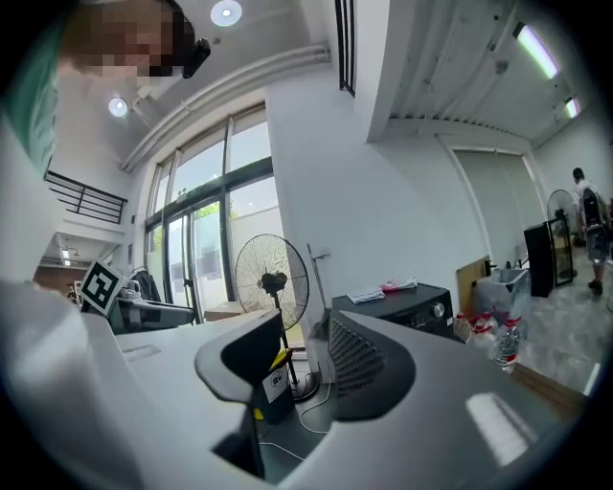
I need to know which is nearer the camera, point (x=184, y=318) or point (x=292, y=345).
point (x=184, y=318)

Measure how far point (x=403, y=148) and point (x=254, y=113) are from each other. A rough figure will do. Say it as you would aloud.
nine feet

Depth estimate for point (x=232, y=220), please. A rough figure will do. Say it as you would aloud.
six feet

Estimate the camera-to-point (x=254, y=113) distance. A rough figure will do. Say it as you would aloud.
seven feet

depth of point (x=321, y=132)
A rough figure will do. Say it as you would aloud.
five feet

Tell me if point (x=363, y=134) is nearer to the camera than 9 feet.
yes

